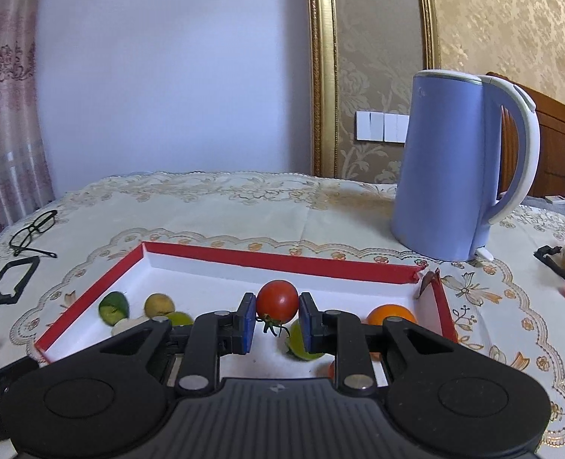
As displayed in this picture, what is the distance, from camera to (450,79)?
0.24 metres

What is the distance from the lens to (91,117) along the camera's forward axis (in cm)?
87.7

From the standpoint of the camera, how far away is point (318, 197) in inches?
19.90

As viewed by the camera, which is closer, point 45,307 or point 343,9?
point 45,307

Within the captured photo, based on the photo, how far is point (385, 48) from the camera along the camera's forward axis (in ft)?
2.21

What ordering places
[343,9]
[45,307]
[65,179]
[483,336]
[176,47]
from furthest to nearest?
[65,179]
[176,47]
[343,9]
[45,307]
[483,336]

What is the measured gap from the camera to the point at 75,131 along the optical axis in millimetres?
900

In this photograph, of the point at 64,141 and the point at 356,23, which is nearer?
the point at 356,23

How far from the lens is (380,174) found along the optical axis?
84.5cm

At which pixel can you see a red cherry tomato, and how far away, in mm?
(277, 301), 132 mm

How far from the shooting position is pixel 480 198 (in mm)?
271

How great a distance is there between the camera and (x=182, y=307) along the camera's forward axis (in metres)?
0.25

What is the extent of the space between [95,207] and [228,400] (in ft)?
2.02

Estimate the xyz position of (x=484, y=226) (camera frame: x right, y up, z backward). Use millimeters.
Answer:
(246, 5, -278)

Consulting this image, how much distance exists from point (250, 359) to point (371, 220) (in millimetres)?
291

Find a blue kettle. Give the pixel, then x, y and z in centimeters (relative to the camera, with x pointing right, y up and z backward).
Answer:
(452, 166), at (19.3, 7.2, -27.1)

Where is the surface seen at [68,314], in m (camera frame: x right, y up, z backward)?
(-0.196, -0.077, -0.194)

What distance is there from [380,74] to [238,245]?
0.69m

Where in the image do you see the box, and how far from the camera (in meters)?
(280,261), 0.273 meters

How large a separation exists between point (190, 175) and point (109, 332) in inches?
20.14
